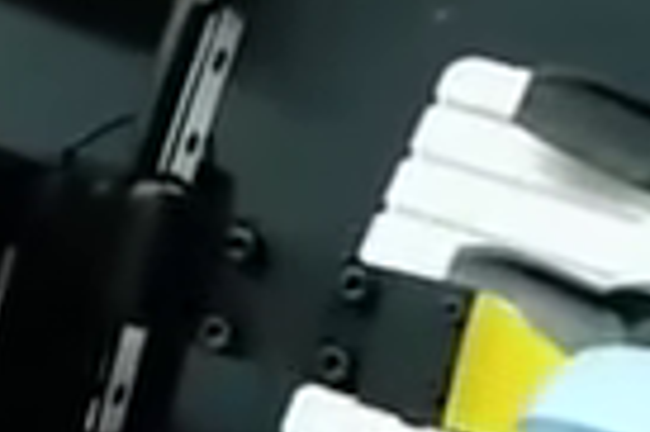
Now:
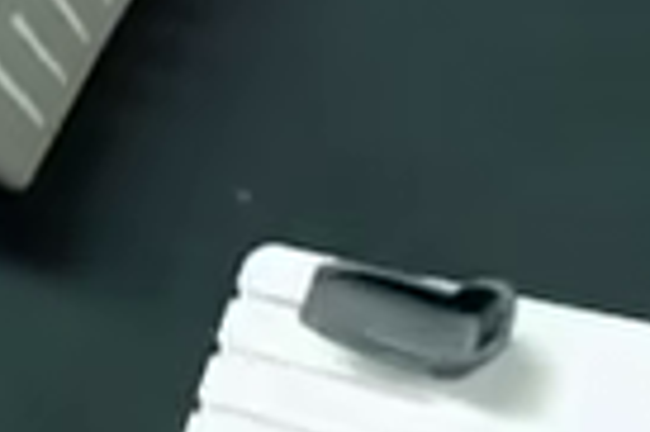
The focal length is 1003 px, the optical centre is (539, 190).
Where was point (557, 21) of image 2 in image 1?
out of view
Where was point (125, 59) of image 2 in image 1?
out of view
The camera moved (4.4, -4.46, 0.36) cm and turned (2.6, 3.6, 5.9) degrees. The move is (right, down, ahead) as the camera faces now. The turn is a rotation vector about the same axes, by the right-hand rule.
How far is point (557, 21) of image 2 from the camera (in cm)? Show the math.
Same point in image 1: out of view, so can't triangulate
Depth ≈ 36.7 cm
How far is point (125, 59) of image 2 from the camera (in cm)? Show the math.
Same point in image 1: out of view, so can't triangulate
Depth ≈ 39.0 cm
